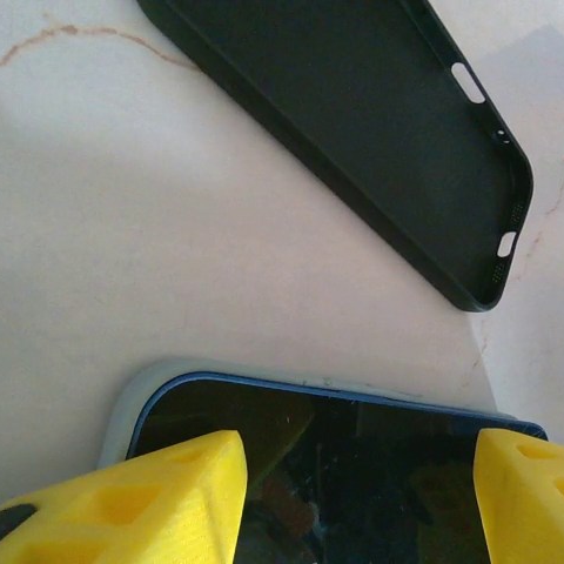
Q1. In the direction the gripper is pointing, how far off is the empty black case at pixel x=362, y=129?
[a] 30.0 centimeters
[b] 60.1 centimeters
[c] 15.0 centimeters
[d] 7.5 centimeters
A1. d

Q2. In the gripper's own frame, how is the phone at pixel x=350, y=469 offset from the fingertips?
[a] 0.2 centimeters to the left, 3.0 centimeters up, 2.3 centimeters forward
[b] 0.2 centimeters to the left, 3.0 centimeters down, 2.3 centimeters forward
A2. b

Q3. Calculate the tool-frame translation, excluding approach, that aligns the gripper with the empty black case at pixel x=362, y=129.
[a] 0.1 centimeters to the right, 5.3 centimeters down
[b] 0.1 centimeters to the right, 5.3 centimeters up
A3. b

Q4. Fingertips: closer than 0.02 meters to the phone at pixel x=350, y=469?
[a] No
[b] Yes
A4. a

